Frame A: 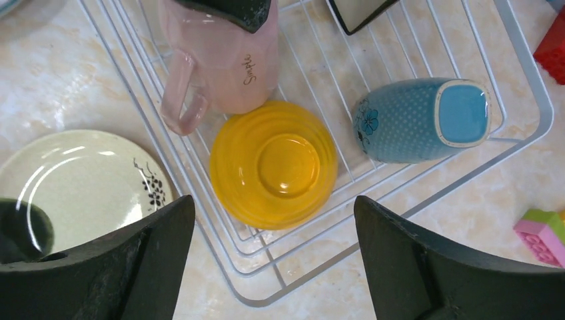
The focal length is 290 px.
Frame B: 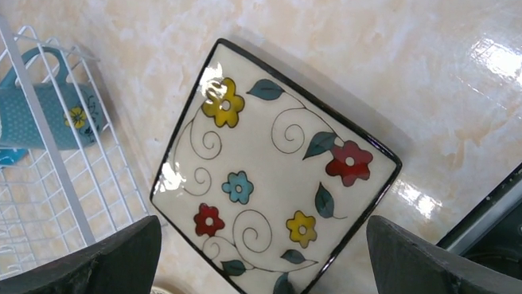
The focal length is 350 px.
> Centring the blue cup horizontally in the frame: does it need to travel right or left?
right
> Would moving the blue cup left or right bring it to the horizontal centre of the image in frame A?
left
